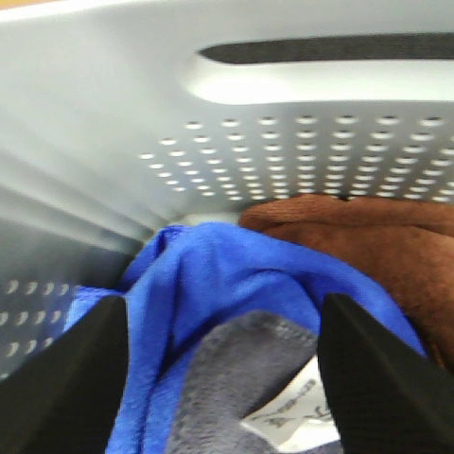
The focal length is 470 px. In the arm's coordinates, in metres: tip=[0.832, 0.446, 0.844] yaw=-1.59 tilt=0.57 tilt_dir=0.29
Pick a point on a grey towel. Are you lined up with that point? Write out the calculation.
Grey towel: at (223, 383)
Going straight down, the gripper lands at: (236, 322)
Gap right in the image ~ -0.003 m
Gap up in the image ~ -0.017 m
Image right, in the arm's axes = (cos(yaw), sin(yaw)) = (cos(-1.59), sin(-1.59)) = (-0.019, -1.000)
Image up, in the arm's axes = (-sin(yaw), cos(yaw)) = (1.000, -0.019)
Move = gap right * image right + gap up * image up = -0.003 * (-0.019, -1.000) + (-0.017) * (1.000, -0.019) = (-0.017, 0.003) m
Target = tip + move = (0.832, 0.446) + (-0.017, 0.003) = (0.815, 0.449) m
Distance to move = sqrt((-0.017)**2 + 0.003**2) = 0.017 m
Lined up (within 0.02 m)? 0.017 < 0.02, so yes
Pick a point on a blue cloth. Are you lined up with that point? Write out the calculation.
Blue cloth: at (205, 274)
Going straight down, the gripper lands at: (236, 322)
Gap right in the image ~ -0.011 m
Gap up in the image ~ 0.015 m
Image right, in the arm's axes = (cos(yaw), sin(yaw)) = (cos(-1.59), sin(-1.59)) = (-0.019, -1.000)
Image up, in the arm's axes = (-sin(yaw), cos(yaw)) = (1.000, -0.019)
Move = gap right * image right + gap up * image up = -0.011 * (-0.019, -1.000) + 0.015 * (1.000, -0.019) = (0.015, 0.011) m
Target = tip + move = (0.832, 0.446) + (0.015, 0.011) = (0.847, 0.457) m
Distance to move = sqrt(0.015**2 + 0.011**2) = 0.019 m
Lined up (within 0.02 m)? 0.019 < 0.02, so yes
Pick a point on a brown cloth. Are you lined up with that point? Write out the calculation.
Brown cloth: at (412, 266)
Going straight down, the gripper lands at: (236, 322)
Gap right in the image ~ 0.062 m
Gap up in the image ~ 0.020 m
Image right, in the arm's axes = (cos(yaw), sin(yaw)) = (cos(-1.59), sin(-1.59)) = (-0.019, -1.000)
Image up, in the arm's axes = (-sin(yaw), cos(yaw)) = (1.000, -0.019)
Move = gap right * image right + gap up * image up = 0.062 * (-0.019, -1.000) + 0.020 * (1.000, -0.019) = (0.019, -0.062) m
Target = tip + move = (0.832, 0.446) + (0.019, -0.062) = (0.851, 0.384) m
Distance to move = sqrt(0.019**2 + (-0.062)**2) = 0.065 m
Lined up (within 0.02 m)? 0.065 >= 0.02, so no
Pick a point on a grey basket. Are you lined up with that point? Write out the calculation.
Grey basket: at (63, 124)
Going straight down, the gripper lands at: (236, 322)
Gap right in the image ~ -0.040 m
Gap up in the image ~ 0.052 m
Image right, in the arm's axes = (cos(yaw), sin(yaw)) = (cos(-1.59), sin(-1.59)) = (-0.019, -1.000)
Image up, in the arm's axes = (-sin(yaw), cos(yaw)) = (1.000, -0.019)
Move = gap right * image right + gap up * image up = -0.040 * (-0.019, -1.000) + 0.052 * (1.000, -0.019) = (0.053, 0.039) m
Target = tip + move = (0.832, 0.446) + (0.053, 0.039) = (0.885, 0.485) m
Distance to move = sqrt(0.053**2 + 0.039**2) = 0.066 m
Lined up (within 0.02 m)? 0.066 >= 0.02, so no
